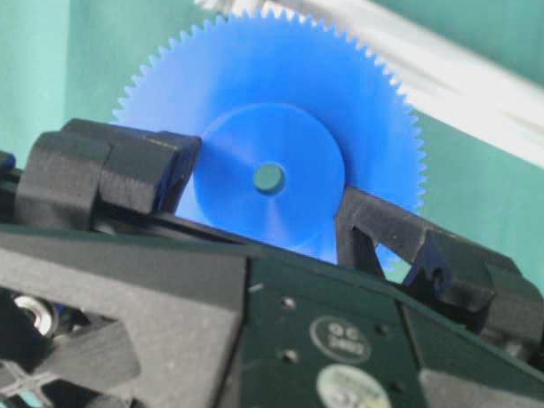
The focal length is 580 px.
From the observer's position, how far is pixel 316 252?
182mm

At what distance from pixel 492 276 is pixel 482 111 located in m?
0.16

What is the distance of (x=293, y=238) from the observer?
177mm

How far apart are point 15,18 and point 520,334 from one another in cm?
23.9

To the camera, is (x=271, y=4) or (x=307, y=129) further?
(x=271, y=4)

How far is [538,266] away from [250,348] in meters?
0.25

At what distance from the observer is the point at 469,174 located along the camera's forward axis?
28.1 centimetres

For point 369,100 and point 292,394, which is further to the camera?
point 369,100

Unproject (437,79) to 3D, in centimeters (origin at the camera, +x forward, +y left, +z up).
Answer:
(26.4, -7.6, 5.7)

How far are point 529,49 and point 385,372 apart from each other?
231 millimetres

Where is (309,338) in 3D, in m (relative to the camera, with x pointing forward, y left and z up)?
(0.089, -0.006, -0.021)

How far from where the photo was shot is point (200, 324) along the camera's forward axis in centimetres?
9.1

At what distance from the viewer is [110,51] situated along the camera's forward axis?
0.26 metres

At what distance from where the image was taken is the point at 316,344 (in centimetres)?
8.8

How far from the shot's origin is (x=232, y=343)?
89mm

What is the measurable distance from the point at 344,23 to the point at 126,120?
0.12 meters

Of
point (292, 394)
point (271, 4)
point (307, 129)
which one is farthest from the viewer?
point (271, 4)

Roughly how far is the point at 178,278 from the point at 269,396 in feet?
0.09

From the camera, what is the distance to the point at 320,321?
3.69 inches

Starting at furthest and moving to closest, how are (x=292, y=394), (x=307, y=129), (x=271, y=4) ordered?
(x=271, y=4) > (x=307, y=129) > (x=292, y=394)

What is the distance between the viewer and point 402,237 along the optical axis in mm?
157

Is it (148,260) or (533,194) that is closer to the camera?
(148,260)

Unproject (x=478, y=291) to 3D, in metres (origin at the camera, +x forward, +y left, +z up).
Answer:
(0.126, -0.045, -0.019)
